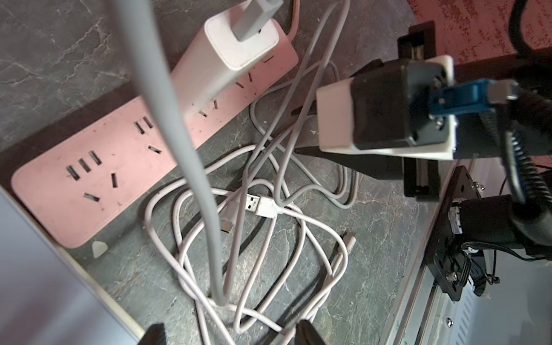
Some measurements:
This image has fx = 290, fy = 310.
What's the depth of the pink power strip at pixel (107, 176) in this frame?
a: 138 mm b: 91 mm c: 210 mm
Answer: a
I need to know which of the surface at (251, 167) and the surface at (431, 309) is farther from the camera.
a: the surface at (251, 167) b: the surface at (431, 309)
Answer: b
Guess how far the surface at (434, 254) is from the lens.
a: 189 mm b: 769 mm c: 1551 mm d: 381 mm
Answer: d
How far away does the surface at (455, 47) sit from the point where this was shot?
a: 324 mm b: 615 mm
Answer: b
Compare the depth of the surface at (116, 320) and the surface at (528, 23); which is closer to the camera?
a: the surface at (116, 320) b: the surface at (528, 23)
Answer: a
